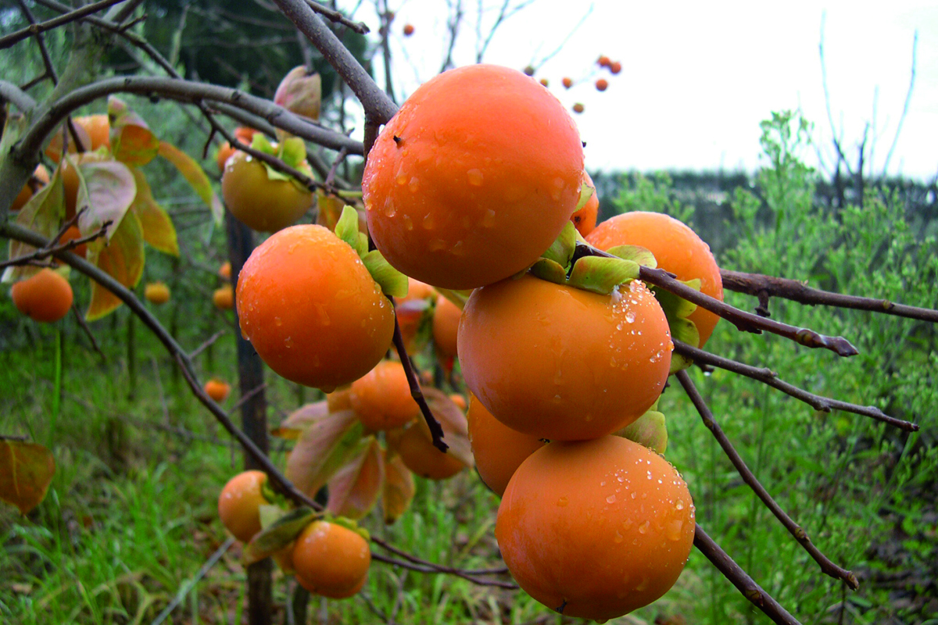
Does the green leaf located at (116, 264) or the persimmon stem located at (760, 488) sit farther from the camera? the green leaf
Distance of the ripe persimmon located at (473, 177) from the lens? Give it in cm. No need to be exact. 20cm
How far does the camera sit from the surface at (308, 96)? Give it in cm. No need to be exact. 47cm
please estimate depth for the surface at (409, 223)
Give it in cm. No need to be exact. 21cm
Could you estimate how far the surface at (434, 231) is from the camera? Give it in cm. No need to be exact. 20cm
